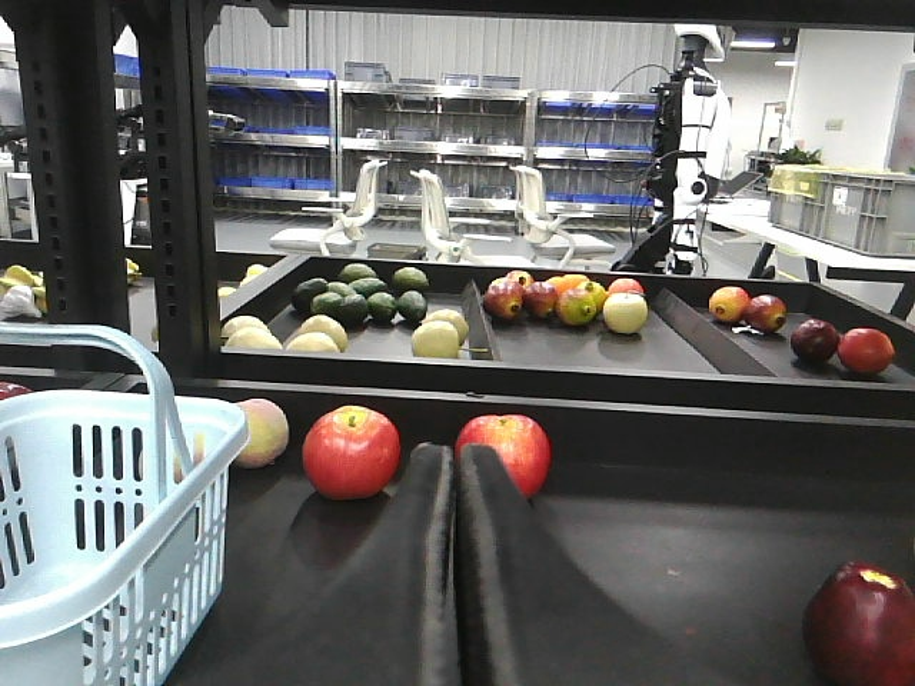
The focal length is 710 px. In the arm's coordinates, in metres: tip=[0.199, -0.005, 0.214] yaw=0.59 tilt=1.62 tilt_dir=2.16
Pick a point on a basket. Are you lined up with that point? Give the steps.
Basket: pixel (83, 625)
Where the gripper would land if it went straight down: below the image
Gap right in the image ≈ -0.165 m
Gap up in the image ≈ 0.185 m
Image right, in the arm's axes = (cos(yaw), sin(yaw)) = (cos(0.59), sin(0.59)) = (0.831, 0.556)
Image up, in the arm's axes = (-sin(yaw), cos(yaw)) = (-0.556, 0.831)
Move = gap right × image right + gap up × image up = -0.165 × (0.831, 0.556) + 0.185 × (-0.556, 0.831) = (-0.240, 0.062) m
Goal = tip + move = (0.199, -0.005) + (-0.240, 0.062) = (-0.041, 0.057) m
Length of the move = √((-0.240)² + 0.062²) = 0.248 m
Lined up (within 0.02 m)? 0.248 ≥ 0.02, so no
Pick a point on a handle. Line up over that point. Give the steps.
Handle: pixel (46, 335)
Where the gripper would land if it went straight down: below the image
Gap right in the image ≈ -0.216 m
Gap up in the image ≈ 0.272 m
Image right, in the arm's axes = (cos(yaw), sin(yaw)) = (cos(0.59), sin(0.59)) = (0.831, 0.556)
Image up, in the arm's axes = (-sin(yaw), cos(yaw)) = (-0.556, 0.831)
Move = gap right × image right + gap up × image up = -0.216 × (0.831, 0.556) + 0.272 × (-0.556, 0.831) = (-0.331, 0.106) m
Goal = tip + move = (0.199, -0.005) + (-0.331, 0.106) = (-0.132, 0.101) m
Length of the move = √((-0.331)² + 0.106²) = 0.348 m
Lined up before the move (within 0.02 m)? 0.348 ≥ 0.02, so no
